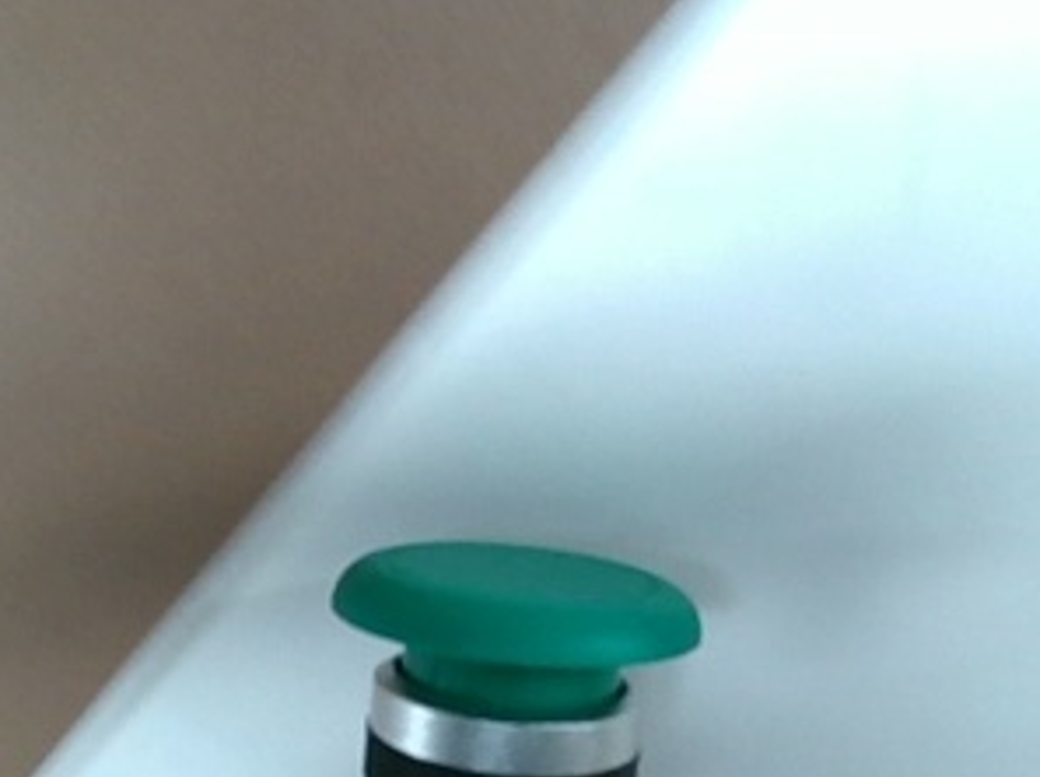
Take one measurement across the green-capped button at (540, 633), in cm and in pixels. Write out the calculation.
Actual size ≈ 4.2 cm
Edges: (338, 617), (698, 647)
Size in pixels = √((698 - 338)² + (647 - 617)²) = 361 px
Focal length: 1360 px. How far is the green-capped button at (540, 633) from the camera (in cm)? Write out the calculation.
Depth = focal length · actual size / size in pixels = 1360 · 4.2 / 361 = 15.8 cm
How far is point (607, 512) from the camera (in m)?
0.212
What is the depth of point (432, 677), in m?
0.156
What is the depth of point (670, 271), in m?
0.200
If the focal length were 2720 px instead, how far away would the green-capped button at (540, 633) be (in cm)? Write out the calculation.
Depth = focal length · actual size / size in pixels = 2720 · 4.2 / 361 = 31.6 cm
